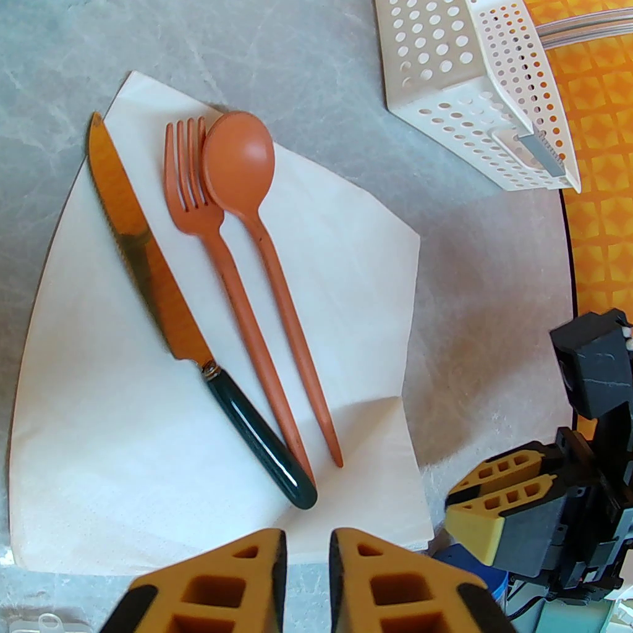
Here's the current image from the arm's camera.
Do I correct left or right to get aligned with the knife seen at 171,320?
left
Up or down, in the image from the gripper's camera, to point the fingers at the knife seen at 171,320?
up
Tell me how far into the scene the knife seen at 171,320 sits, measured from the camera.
15.0 cm
